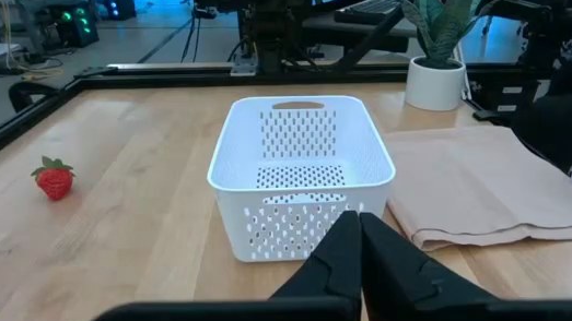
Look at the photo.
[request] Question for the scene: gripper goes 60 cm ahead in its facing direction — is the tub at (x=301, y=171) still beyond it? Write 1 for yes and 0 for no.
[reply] 0
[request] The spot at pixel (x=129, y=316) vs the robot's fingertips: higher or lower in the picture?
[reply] lower
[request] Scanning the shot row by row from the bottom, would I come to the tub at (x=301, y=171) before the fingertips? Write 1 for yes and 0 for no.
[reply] 0
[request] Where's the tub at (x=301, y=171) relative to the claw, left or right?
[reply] left
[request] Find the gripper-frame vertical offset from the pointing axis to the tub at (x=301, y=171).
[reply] down 9.2 cm
